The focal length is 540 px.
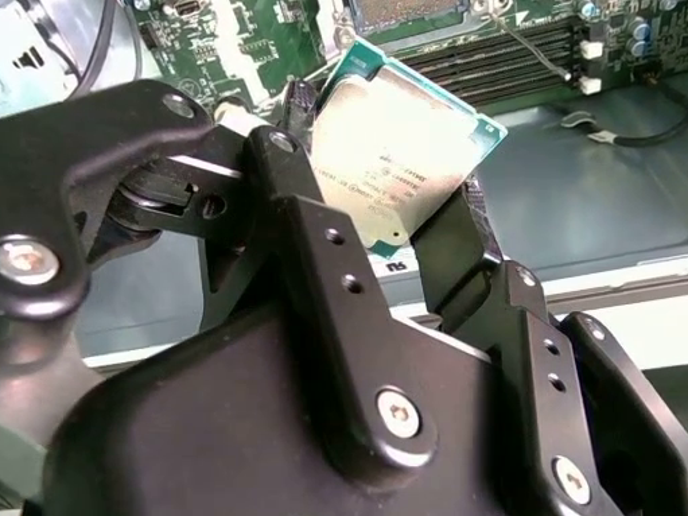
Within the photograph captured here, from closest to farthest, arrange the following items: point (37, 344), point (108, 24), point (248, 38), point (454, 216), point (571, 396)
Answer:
point (37, 344), point (571, 396), point (454, 216), point (108, 24), point (248, 38)

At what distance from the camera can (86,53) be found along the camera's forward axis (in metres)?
0.303

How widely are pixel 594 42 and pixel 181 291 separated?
247 mm

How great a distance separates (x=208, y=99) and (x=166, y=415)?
0.286 meters

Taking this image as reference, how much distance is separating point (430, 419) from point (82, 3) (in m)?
0.314

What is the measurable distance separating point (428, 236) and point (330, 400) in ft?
0.299

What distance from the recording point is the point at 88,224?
0.297ft

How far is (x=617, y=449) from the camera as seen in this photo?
10.3 cm

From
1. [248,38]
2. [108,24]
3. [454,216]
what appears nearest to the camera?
[454,216]

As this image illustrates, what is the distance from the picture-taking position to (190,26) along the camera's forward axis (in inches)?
11.36

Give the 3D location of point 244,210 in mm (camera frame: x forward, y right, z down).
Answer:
(118, -22, -10)

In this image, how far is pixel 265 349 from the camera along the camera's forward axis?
0.076m

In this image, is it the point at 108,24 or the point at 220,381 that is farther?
the point at 108,24

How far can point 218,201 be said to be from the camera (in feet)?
0.382

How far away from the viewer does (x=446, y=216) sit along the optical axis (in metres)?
0.149

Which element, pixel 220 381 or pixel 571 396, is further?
pixel 571 396

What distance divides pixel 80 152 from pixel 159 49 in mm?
243

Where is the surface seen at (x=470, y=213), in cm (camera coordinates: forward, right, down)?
(14.1, 3.3, -1.2)

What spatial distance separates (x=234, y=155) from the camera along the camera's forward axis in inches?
4.62

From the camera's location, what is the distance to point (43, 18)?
0.292 meters

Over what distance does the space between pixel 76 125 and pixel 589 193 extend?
23.4 centimetres

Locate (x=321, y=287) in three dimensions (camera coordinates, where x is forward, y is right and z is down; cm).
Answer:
(8.1, -0.3, 0.4)

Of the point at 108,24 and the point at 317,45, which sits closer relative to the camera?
the point at 108,24
